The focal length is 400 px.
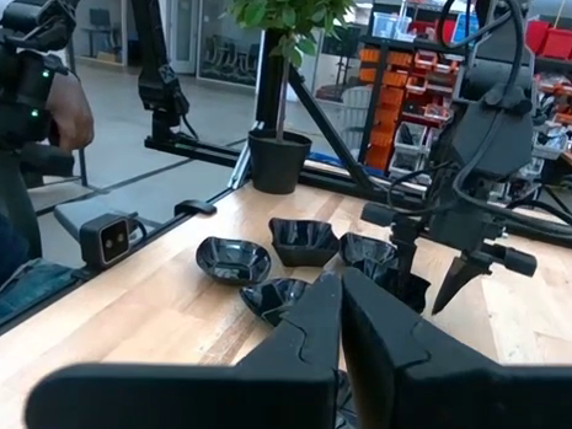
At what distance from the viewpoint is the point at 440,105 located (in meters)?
2.72

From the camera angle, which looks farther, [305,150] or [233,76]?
[233,76]

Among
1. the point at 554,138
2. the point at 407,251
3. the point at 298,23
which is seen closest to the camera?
the point at 407,251

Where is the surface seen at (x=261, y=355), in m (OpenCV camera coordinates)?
(-0.004, 0.022, 0.061)

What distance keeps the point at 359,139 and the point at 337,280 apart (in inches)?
125.82

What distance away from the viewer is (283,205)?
0.70 metres

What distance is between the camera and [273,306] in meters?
0.39

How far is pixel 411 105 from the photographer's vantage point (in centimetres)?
285.3

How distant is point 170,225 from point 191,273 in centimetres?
13.1

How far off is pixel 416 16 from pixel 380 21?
0.27 m

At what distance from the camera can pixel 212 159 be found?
2.982ft

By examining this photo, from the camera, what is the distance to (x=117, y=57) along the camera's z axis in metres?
4.79

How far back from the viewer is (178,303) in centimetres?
40.8

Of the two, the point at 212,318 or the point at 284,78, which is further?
the point at 284,78

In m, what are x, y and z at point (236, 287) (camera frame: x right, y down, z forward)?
(-0.054, 0.081, 0.445)

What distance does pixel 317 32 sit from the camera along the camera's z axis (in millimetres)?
659

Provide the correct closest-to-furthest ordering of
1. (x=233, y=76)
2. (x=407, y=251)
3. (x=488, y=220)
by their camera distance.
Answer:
(x=488, y=220)
(x=407, y=251)
(x=233, y=76)

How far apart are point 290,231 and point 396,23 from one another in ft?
9.52

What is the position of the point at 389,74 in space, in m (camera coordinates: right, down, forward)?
(0.753, -1.021, 2.877)

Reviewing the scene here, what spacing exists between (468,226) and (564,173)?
237.5 cm

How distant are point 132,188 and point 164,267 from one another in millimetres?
2450

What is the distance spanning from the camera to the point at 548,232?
0.70 metres

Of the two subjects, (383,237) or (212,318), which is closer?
(212,318)
